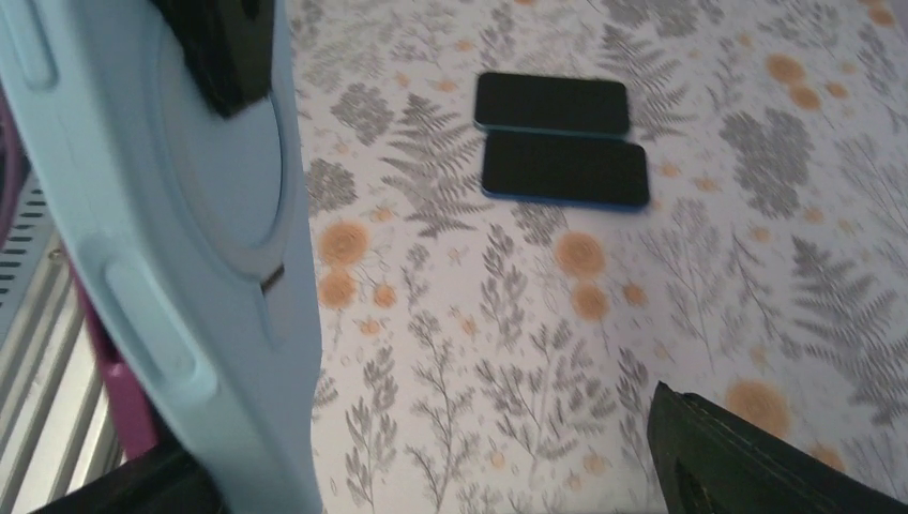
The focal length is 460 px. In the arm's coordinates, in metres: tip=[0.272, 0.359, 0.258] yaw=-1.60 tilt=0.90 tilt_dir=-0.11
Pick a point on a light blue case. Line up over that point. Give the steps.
Light blue case: at (171, 181)
Where the gripper would land: (435, 468)
Gap right in the image ≈ -0.048 m
Gap up in the image ≈ 0.030 m
Image right, in the arm's axes = (cos(yaw), sin(yaw)) = (cos(-1.60), sin(-1.60)) = (-0.029, -1.000)
Image up, in the arm's axes = (-sin(yaw), cos(yaw)) = (1.000, -0.029)
Move = gap right × image right + gap up × image up = -0.048 × (-0.029, -1.000) + 0.030 × (1.000, -0.029) = (0.031, 0.047) m
New position = tip + move = (0.272, 0.359) + (0.031, 0.047) = (0.303, 0.406) m
Length of the move = √(0.031² + 0.047²) = 0.056 m
Lined up before the move (within 0.02 m)? 0.056 ≥ 0.02, so no
